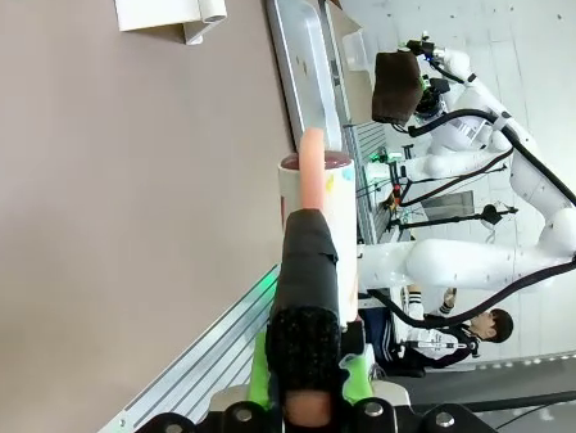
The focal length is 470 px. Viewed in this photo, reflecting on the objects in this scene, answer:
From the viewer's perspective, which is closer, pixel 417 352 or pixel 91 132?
pixel 91 132

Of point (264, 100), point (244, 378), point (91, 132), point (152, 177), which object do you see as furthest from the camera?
point (264, 100)

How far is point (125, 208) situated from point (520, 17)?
3.961m

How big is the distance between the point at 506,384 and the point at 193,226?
4.133 m

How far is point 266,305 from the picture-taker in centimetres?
66.6

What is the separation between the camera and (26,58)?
311 millimetres

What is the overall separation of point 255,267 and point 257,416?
0.556m

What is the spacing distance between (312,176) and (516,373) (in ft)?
14.748

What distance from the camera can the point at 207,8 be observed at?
0.440m

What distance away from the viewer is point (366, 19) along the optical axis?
3.805m

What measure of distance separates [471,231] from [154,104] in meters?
3.421

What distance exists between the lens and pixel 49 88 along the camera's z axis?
1.098 feet

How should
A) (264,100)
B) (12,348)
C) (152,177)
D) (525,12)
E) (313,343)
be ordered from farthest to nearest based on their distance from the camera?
(525,12)
(264,100)
(152,177)
(12,348)
(313,343)

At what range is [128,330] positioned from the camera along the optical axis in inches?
15.66

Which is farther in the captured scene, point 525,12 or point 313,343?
point 525,12

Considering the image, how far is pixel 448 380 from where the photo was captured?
13.396 feet

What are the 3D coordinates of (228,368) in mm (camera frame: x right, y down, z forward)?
(-71, 186, 549)

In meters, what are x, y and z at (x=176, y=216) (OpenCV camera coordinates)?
(-0.120, 0.000, 0.491)

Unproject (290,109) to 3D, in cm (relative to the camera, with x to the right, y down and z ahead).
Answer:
(0.5, -19.4, 83.6)

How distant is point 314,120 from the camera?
0.990 m

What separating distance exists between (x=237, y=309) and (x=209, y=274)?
7.7 cm

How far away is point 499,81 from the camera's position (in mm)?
3527

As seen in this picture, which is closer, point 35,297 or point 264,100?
point 35,297
